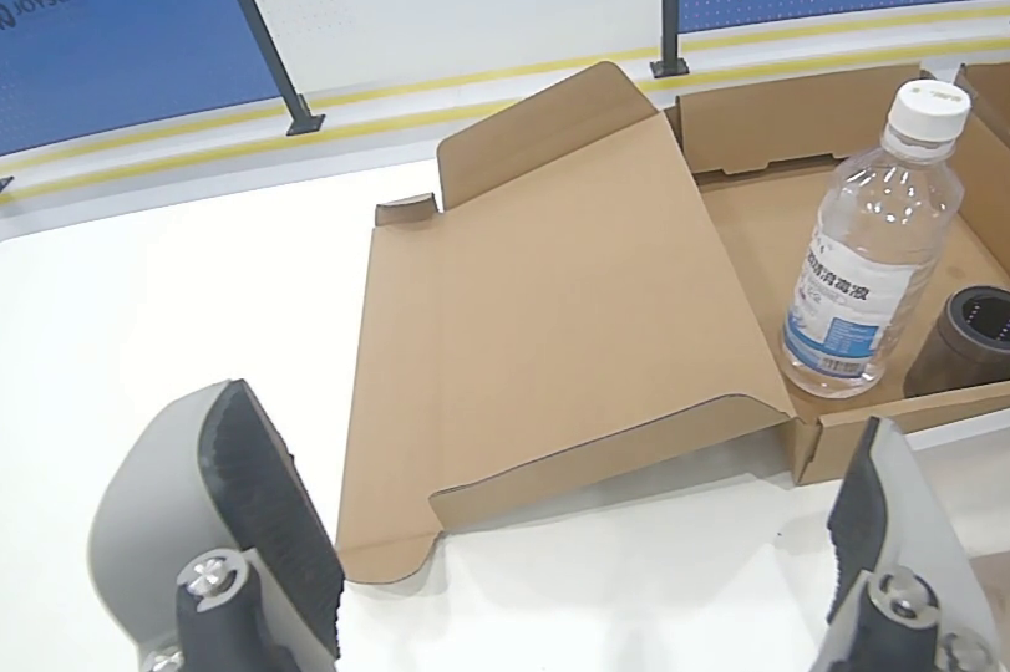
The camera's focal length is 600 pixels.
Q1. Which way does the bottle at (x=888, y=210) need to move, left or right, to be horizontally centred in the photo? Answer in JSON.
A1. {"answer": "left"}

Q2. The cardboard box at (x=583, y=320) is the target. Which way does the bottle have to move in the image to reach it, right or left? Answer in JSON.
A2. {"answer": "left"}

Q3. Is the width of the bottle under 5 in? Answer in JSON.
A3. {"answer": true}

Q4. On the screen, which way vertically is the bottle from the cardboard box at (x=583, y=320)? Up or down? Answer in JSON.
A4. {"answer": "up"}

